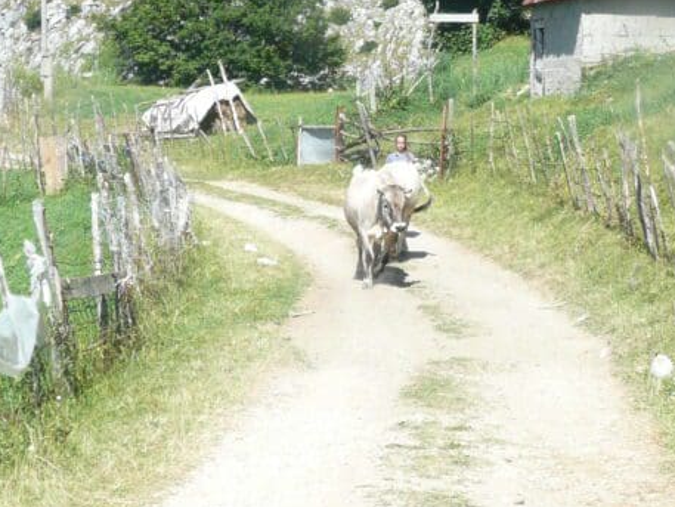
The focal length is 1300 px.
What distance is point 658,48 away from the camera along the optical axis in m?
31.0

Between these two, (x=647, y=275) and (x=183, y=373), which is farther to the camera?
(x=647, y=275)

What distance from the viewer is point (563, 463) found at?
8834 millimetres

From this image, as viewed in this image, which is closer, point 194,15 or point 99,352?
point 99,352

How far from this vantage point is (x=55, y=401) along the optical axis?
1013cm

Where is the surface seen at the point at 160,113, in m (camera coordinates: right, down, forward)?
(-5.99, -4.75, 43.66)

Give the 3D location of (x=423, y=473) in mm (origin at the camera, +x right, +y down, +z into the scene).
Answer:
(548, 1397, 8437)

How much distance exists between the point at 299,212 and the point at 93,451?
1606 centimetres

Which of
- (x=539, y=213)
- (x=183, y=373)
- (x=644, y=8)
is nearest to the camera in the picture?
(x=183, y=373)

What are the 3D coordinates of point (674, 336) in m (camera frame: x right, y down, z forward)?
(3.02, 0.73, 11.70)

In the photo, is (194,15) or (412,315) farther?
(194,15)

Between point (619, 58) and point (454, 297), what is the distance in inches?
673

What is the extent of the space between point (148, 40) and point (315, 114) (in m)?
22.4

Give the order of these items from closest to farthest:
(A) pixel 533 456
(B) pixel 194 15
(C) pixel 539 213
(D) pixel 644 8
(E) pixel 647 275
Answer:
(A) pixel 533 456 < (E) pixel 647 275 < (C) pixel 539 213 < (D) pixel 644 8 < (B) pixel 194 15

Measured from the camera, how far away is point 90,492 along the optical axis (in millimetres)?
7988

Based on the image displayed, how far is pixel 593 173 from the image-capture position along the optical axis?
18403mm

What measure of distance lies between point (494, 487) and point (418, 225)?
45.5ft

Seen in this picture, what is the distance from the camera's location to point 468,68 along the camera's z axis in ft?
136

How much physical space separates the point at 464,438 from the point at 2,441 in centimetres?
320

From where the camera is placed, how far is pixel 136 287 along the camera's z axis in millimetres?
13280

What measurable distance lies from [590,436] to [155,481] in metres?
3.20

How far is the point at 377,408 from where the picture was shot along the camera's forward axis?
33.7 ft

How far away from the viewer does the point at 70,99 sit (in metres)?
47.8
